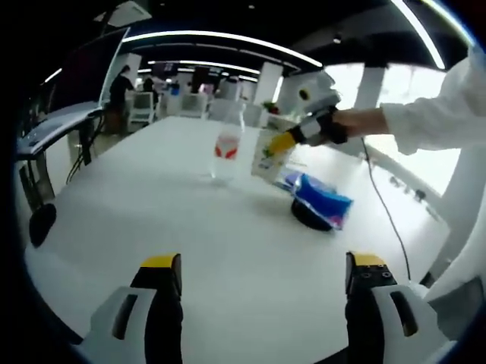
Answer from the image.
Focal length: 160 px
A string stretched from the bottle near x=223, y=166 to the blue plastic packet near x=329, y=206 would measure 9 in.
